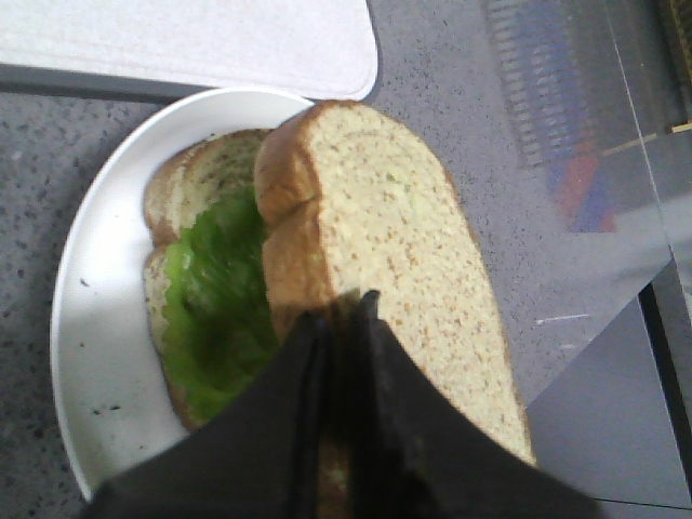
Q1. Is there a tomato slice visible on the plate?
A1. No, there's no tomato slice visible on the plate.

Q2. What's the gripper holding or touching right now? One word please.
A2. Bread

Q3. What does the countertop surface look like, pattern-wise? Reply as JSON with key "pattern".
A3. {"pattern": "speckled"}

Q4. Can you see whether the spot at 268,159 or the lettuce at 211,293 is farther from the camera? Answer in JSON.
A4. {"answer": "lettuce at 211,293"}

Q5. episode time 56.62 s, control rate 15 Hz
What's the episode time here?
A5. The episode time is 56.62 s.

